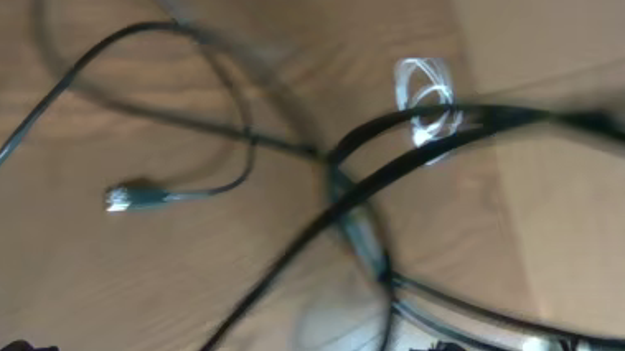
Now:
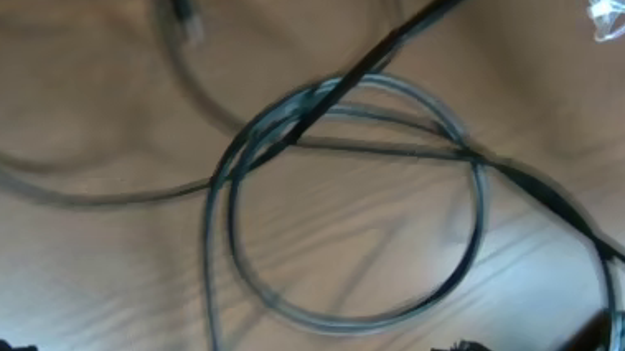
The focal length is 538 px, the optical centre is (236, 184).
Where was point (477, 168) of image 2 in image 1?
[322, 282]
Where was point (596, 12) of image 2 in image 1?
[417, 140]
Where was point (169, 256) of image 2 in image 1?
out of view
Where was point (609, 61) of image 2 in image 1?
[430, 184]
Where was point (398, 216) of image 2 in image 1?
[250, 332]
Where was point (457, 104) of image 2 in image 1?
[302, 225]
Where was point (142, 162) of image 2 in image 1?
out of view
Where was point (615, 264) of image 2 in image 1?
out of view
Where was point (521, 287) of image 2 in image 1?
out of view
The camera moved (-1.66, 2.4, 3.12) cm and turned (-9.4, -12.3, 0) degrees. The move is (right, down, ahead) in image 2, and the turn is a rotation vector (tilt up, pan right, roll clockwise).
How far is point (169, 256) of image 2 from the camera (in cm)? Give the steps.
Match in image 1: out of view, so can't triangulate
Estimated depth ≈ 30.1 cm
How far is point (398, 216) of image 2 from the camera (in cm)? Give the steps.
Match in image 1: (250, 332)
Lens distortion: small
Without the rotation = (250, 332) rotated by (9.4, 12.3, 0) degrees = (366, 243)
Shift in x = 366 - 398 = -32 px
Pixels from centre = 366 - 236 = 130 px
Depth = (focal length * move right - pixels from centre * move ahead) / shift = (538 * (-1.66) - 130 * 3.12) / (-32) = (-893.08 - 405.6) / (-32) = -1298.68 / (-32) = 40.6 cm
